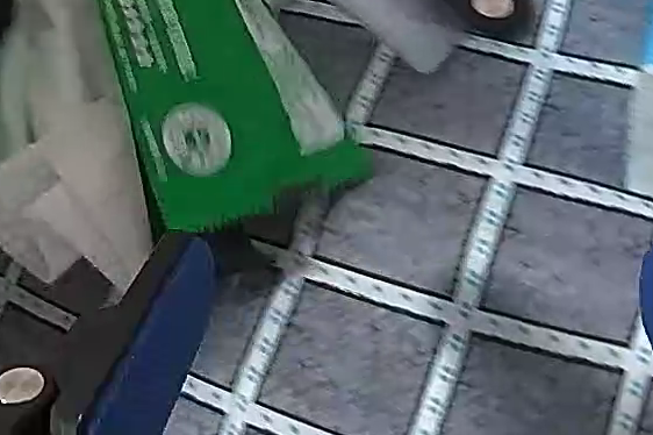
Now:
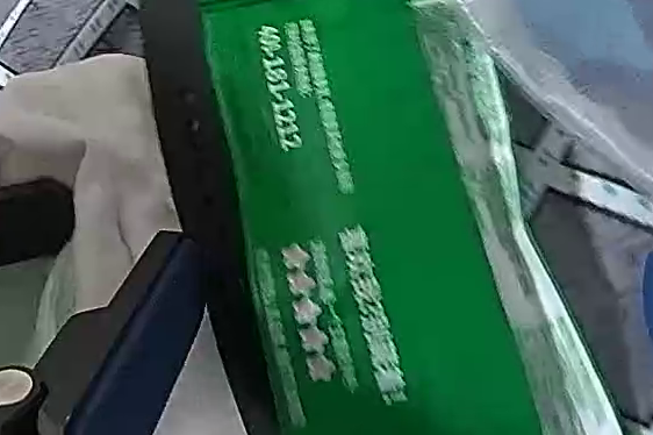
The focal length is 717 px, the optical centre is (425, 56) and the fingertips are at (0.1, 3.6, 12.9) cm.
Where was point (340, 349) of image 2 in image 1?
[156, 49]
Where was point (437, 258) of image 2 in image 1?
[211, 11]
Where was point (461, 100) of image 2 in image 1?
out of view
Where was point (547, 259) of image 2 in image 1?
[282, 26]
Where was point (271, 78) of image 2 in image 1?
out of view
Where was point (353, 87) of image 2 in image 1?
out of view
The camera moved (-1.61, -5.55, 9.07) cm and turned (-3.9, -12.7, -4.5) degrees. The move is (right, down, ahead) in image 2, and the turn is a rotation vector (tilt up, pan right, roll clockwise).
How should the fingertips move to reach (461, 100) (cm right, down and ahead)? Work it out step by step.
Match in image 1: out of view, so can't triangulate
Depth by eye ~ 13.0 cm
Right of the camera = (x - centre x) * depth / focal length = (461 - 425) * 13.0 / 717 = 0.7 cm
Down from the camera = (y - centre y) * depth / focal length = (100 - 56) * 13.0 / 717 = 0.8 cm
From the fingertips = (right, down, depth) - fingertips = (0.7, 0.8, 13.0) - (0.1, 3.6, 12.9) = (0.6, -2.8, 0.1) cm
Between the fingers? no
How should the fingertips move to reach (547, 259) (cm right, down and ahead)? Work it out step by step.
Match in image 1: (282, 26)
Lens distortion: small
Corrected for the turn = (282, 26) rotated by (3.9, 12.7, 4.5) degrees = (447, -27)
Shift in y = -27 - 259 = -286 px
Pixels from centre = -27 - 56 = -83 px
Depth = (focal length * move down - pixels from centre * move ahead) / shift = (717 * (-5.55) - (-83) * 9.07) / (-286) = (-3979.35 - (-752.81)) / (-286) = -3226.54 / (-286) = 11.3 cm
Right of the camera = (x - centre x) * depth / focal length = (547 - 425) * 11.3 / 717 = 1.9 cm
Down from the camera = (y - centre y) * depth / focal length = (259 - 56) * 11.3 / 717 = 3.2 cm
From the fingertips = (right, down, depth) - fingertips = (1.9, 3.2, 11.3) - (0.1, 3.6, 12.9) = (1.8, -0.4, -1.6) cm
Between the fingers? yes
